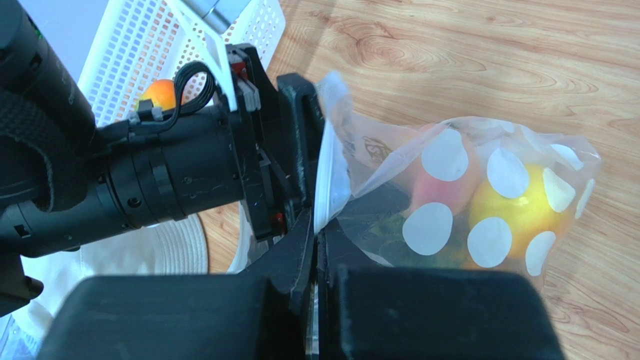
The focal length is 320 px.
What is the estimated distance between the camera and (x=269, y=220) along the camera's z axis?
173 mm

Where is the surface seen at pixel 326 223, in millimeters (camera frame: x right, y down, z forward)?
(4, 17, 120)

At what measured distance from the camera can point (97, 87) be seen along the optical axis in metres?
0.474

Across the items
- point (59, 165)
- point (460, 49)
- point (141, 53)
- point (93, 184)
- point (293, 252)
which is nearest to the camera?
point (293, 252)

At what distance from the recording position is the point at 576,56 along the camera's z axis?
295 mm

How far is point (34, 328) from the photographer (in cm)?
37.3

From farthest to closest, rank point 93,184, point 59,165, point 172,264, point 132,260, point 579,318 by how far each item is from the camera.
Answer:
point 172,264 > point 132,260 > point 579,318 > point 93,184 > point 59,165

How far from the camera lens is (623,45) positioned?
281mm

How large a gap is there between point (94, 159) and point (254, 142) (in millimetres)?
71

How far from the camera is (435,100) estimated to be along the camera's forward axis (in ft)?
1.138

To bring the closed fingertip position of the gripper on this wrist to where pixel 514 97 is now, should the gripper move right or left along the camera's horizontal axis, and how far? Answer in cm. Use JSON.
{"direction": "right", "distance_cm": 19.6}

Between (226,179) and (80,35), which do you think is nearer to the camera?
(226,179)

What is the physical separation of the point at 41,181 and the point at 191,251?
0.346 metres

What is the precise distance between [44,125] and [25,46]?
2.5cm

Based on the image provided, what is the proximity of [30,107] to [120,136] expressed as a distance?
51 millimetres

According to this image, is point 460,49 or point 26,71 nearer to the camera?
point 26,71

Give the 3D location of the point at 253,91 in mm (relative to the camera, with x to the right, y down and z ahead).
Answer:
(-28, -39, 144)

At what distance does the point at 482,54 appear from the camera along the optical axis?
0.331 meters

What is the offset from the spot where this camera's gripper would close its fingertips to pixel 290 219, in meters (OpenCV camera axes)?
(-0.012, 0.003, 0.010)

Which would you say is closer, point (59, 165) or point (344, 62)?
point (59, 165)

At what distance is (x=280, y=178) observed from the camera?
161 mm

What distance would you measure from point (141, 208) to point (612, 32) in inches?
15.74

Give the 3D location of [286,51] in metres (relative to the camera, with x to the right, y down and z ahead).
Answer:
(-0.041, -0.175, 0.441)

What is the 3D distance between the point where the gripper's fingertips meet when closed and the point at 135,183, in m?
0.085

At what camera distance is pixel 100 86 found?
1.563 ft

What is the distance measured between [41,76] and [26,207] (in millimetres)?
68

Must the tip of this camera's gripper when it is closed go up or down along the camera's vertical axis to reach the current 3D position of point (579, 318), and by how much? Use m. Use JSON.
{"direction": "down", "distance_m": 0.102}
